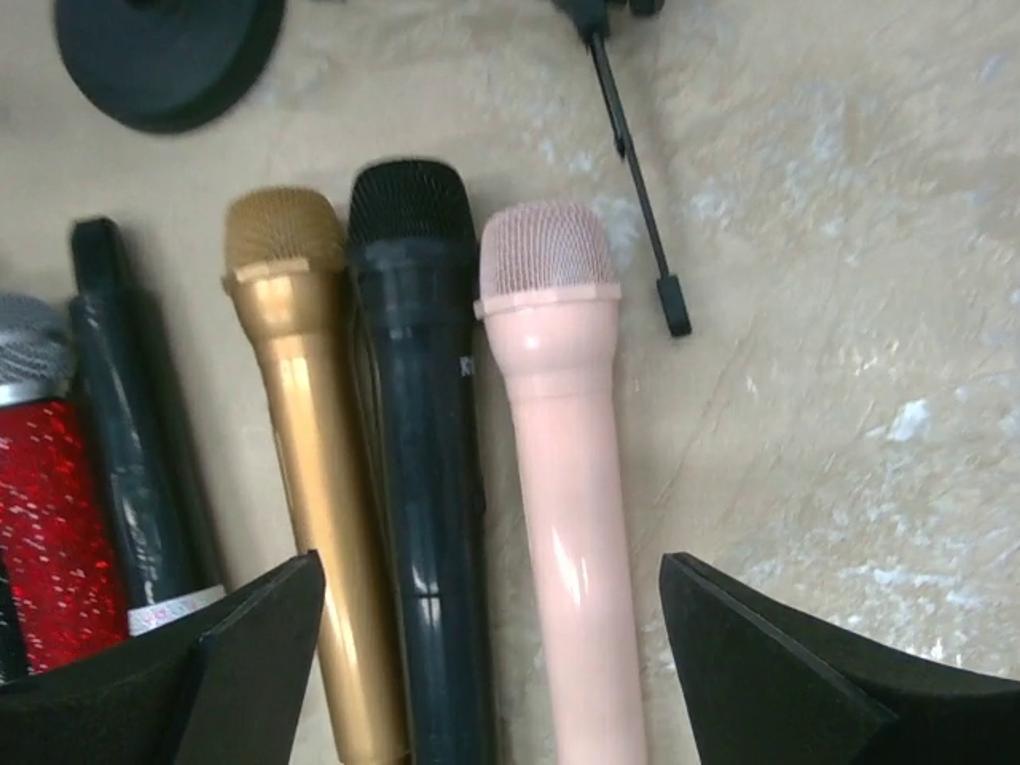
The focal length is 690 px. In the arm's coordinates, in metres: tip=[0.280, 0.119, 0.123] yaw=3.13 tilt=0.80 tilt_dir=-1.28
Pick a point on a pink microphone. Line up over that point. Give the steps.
Pink microphone: at (549, 279)
Spot straight below the gripper: (564, 509)
Error right in the image ≈ -0.002 m
Error up in the image ≈ 0.072 m
Image right, in the arm's axes = (cos(yaw), sin(yaw)) = (cos(3.13), sin(3.13)) = (-1.000, 0.012)
Image up, in the arm's axes = (-sin(yaw), cos(yaw)) = (-0.012, -1.000)
Move = error right · image right + error up · image up = -0.002 · (-1.000, 0.012) + 0.072 · (-0.012, -1.000) = (0.001, -0.072) m
Goal = tip + move = (0.280, 0.119) + (0.001, -0.072) = (0.281, 0.047) m
Length of the move = √(0.001² + (-0.072)²) = 0.072 m
Lined up before the move (within 0.02 m)? 0.072 ≥ 0.02, so no
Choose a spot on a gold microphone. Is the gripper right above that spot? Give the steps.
Gold microphone: at (286, 286)
Spot straight below the gripper: (564, 509)
Error right in the image ≈ -0.097 m
Error up in the image ≈ 0.076 m
Image right, in the arm's axes = (cos(yaw), sin(yaw)) = (cos(3.13), sin(3.13)) = (-1.000, 0.012)
Image up, in the arm's axes = (-sin(yaw), cos(yaw)) = (-0.012, -1.000)
Move = error right · image right + error up · image up = -0.097 · (-1.000, 0.012) + 0.076 · (-0.012, -1.000) = (0.096, -0.077) m
Goal = tip + move = (0.280, 0.119) + (0.096, -0.077) = (0.376, 0.042) m
Length of the move = √(0.096² + (-0.077)²) = 0.123 m
Lined up (within 0.02 m)? 0.123 ≥ 0.02, so no
